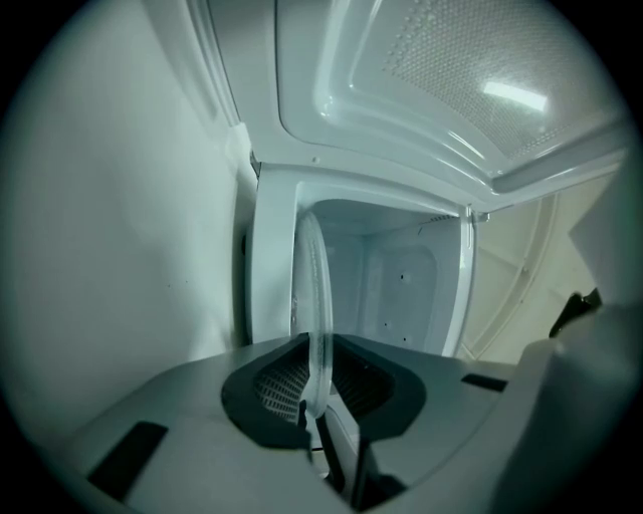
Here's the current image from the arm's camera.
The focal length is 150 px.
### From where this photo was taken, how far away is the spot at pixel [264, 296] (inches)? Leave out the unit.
3.9

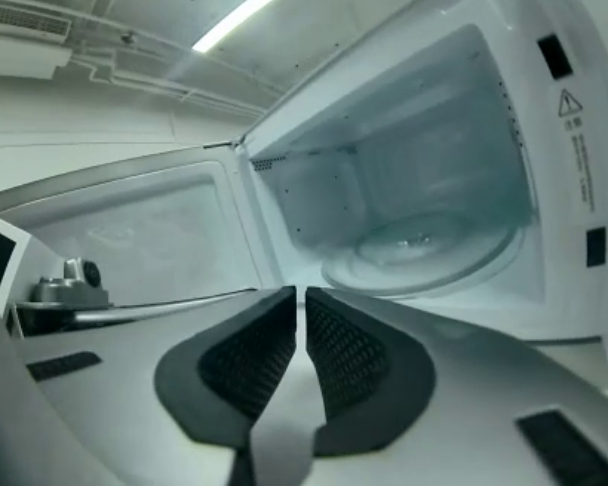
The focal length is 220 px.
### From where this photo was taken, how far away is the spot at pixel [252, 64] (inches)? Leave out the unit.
119.9

